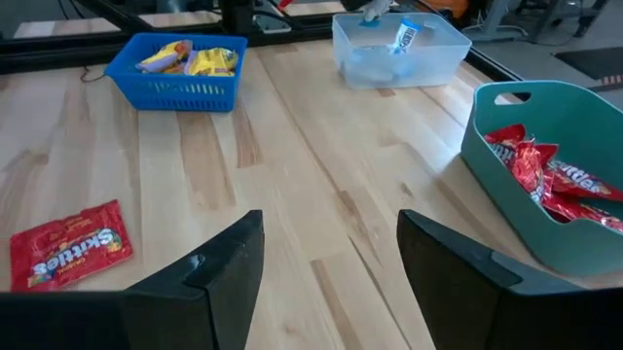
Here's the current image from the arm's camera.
From the camera's view, a person staring at the red candy packet near column 576, row 184 hears 'look at the yellow candy packet near column 171, row 53'. Which way do they turn, right or left? Answer in JSON.

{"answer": "left"}

If y counts upward from the bottom of the image, does max(y of the yellow candy packet near column 171, row 53, y of the red candy packet near column 576, row 184) equal the y of the yellow candy packet near column 171, row 53? Answer in JSON.

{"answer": "yes"}

If the red candy packet near column 576, row 184 and the yellow candy packet near column 171, row 53 were packed in a box in reverse order from how the photo shows them, which side would the red candy packet near column 576, row 184 be on, left or right? Answer in JSON.

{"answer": "left"}

